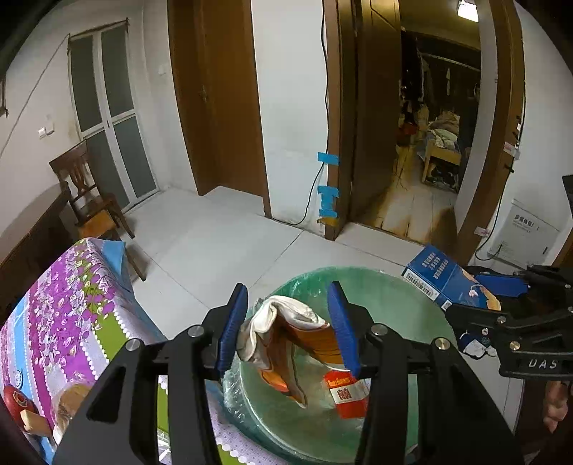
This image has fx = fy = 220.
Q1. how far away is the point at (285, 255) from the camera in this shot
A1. Approx. 1.32 metres.

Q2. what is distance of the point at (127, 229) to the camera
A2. Approx. 1.53 metres.

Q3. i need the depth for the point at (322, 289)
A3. Approx. 0.28 metres.

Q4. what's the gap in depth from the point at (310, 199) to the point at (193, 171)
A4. Approx. 0.54 metres.

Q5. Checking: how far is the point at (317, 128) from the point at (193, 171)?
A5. Approx. 1.34 metres.

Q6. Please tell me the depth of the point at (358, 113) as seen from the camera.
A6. Approx. 1.06 metres.

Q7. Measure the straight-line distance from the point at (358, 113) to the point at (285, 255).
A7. Approx. 0.94 metres.

